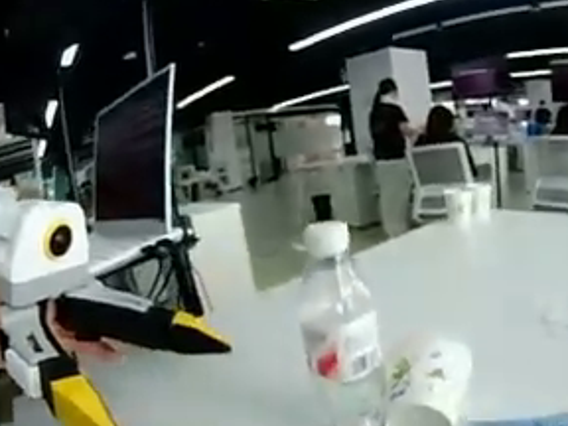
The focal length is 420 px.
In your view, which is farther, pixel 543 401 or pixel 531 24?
pixel 531 24

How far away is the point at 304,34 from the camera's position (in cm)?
519.0

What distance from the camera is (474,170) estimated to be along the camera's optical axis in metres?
2.741

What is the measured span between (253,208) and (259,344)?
15.914ft

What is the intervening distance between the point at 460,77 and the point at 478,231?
299.4cm

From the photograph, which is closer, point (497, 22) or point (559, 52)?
point (559, 52)

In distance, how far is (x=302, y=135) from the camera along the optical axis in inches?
226.89

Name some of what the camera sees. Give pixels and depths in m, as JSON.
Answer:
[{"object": "bottle", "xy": [340, 328], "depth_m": 0.283}]

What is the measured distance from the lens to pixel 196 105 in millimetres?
5663

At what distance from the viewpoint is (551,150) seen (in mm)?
2473

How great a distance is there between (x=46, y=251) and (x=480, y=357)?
0.408 meters

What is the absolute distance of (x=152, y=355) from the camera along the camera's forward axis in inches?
21.25

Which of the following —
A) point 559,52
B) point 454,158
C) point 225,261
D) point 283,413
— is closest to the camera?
point 283,413

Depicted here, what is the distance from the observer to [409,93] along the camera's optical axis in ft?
18.000

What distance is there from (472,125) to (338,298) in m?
3.571

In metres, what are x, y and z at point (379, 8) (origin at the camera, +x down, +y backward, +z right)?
(-2.455, -4.425, 1.008)

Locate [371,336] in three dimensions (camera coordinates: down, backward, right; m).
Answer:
(0.091, -0.293, 0.064)

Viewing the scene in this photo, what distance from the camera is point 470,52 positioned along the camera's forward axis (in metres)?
5.170
